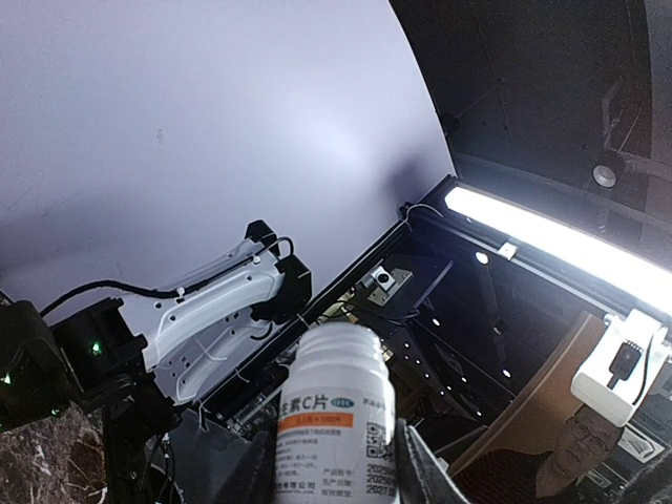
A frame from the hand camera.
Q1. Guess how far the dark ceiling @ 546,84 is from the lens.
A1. Somewhere near 2.026 m.

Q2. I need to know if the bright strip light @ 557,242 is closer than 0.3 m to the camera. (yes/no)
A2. no

